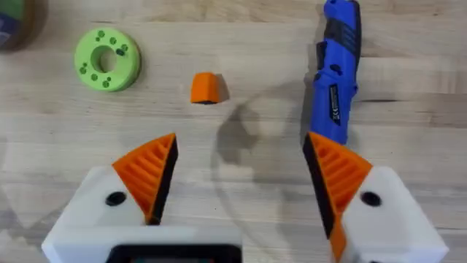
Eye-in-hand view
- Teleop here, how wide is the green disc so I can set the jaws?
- Around 9cm
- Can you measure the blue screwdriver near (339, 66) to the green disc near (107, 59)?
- Around 32cm
